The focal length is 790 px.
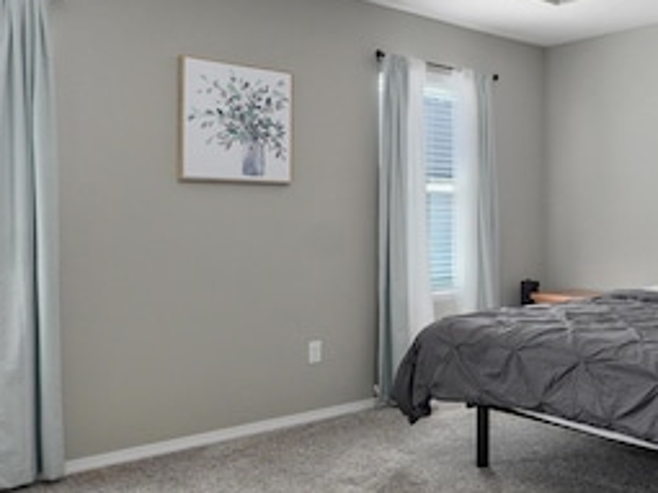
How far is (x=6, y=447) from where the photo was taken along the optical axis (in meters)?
3.51

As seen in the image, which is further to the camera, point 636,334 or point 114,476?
point 114,476

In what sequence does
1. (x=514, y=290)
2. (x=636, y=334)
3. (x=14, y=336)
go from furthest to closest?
1. (x=514, y=290)
2. (x=14, y=336)
3. (x=636, y=334)

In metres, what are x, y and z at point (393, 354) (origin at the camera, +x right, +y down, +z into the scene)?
(0.40, 0.63, 4.64)

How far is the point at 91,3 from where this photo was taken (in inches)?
149

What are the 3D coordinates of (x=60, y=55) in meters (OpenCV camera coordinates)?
(-1.13, -0.84, 3.71)

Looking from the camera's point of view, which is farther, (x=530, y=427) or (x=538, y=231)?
(x=538, y=231)

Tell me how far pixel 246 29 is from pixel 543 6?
1.73 metres

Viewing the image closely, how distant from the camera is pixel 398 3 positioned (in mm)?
4667

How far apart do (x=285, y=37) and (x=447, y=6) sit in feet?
3.38

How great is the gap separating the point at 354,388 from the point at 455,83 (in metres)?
2.02

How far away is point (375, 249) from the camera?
15.3 feet

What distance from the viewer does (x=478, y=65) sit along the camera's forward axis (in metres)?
5.13

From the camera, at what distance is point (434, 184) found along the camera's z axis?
5008 mm

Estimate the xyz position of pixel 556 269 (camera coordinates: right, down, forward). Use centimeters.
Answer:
(165, 17, 548)

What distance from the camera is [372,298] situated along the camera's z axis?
469 cm

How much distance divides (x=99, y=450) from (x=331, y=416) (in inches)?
48.4

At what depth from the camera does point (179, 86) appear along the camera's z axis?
13.1 ft

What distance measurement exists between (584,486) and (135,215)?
2.37 meters

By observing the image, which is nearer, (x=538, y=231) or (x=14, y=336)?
(x=14, y=336)

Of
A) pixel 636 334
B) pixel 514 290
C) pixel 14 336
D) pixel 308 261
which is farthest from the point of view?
pixel 514 290

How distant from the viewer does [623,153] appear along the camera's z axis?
499cm

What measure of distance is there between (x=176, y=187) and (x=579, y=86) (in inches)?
114
